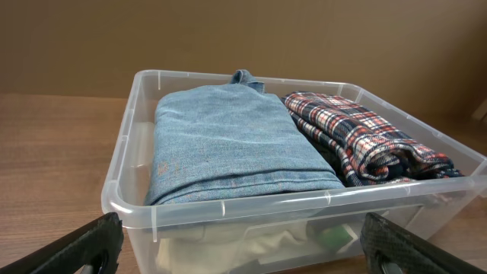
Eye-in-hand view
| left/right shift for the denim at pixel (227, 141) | left 16 mm |
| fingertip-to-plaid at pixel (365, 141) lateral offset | right 125 mm |
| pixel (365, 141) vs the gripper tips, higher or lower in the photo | higher |
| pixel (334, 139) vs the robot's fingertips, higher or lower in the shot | higher |
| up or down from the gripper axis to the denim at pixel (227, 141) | down |
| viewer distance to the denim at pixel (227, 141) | 250 mm |
